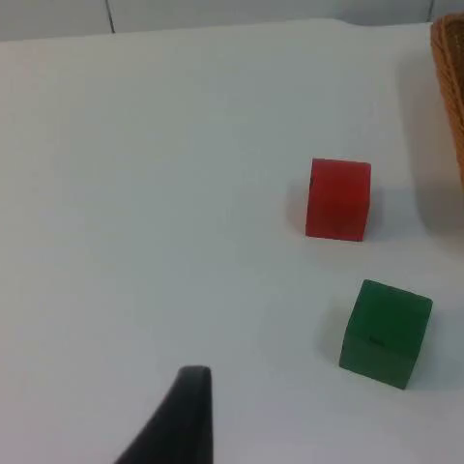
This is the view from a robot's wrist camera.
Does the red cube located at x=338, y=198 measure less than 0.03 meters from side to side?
No

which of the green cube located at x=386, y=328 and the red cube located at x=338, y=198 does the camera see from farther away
red cube

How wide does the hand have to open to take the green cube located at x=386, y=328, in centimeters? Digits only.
4.8

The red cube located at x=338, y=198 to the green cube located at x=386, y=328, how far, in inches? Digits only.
4.8

